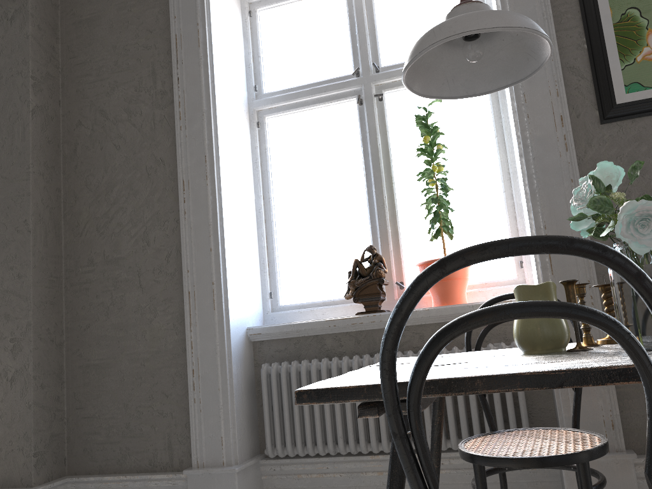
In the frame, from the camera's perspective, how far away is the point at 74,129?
295cm

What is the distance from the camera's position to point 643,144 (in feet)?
7.13

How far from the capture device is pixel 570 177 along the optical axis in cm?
220

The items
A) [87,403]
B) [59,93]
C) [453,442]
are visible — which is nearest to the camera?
[453,442]

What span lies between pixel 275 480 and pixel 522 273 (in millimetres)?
1490

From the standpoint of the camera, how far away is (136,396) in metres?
2.64

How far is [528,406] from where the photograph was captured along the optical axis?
2.37m

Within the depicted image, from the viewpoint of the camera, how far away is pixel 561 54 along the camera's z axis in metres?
2.30

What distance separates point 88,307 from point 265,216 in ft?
3.23

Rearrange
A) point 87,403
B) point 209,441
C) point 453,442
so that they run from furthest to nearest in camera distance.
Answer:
point 87,403 → point 209,441 → point 453,442

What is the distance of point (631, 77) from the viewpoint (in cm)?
221

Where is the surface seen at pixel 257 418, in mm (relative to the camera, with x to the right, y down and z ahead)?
(-443, 828, 2691)

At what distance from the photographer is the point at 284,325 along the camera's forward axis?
2656 mm

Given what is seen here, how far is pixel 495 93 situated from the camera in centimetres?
276

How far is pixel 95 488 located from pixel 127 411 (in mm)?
364

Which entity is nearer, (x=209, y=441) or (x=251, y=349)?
(x=209, y=441)

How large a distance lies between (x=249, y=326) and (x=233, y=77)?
1.31 m

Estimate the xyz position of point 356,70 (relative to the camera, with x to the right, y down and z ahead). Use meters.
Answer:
(0.03, -0.90, 2.93)

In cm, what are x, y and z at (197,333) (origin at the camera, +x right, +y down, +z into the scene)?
(-70, 40, 256)

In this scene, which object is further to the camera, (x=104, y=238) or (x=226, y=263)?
(x=104, y=238)

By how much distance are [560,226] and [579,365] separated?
4.38 feet

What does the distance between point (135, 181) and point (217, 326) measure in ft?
2.85

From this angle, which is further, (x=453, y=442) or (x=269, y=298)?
(x=269, y=298)
